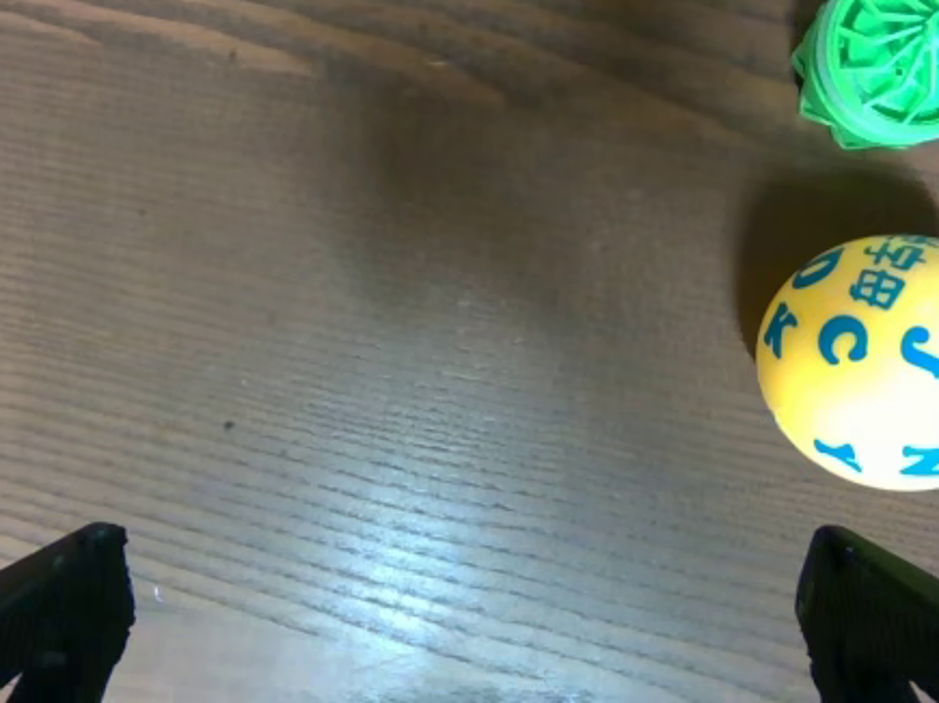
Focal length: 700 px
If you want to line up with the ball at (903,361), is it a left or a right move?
right
